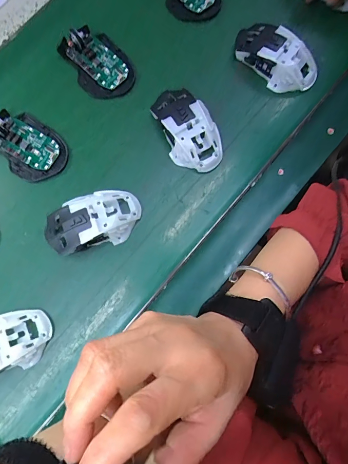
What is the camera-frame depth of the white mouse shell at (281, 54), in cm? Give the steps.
Opposite edges: (244, 28), (309, 88)
True size parallel to the image plane ≈ 11.7 cm
Apparent size = sqrt((309 - 244)^2 + (88 - 28)^2) = 88 px
Focal length ≈ 320 px
Depth = focal length * true size / apparent size = 320 * 11.7 / 88 = 42.5 cm
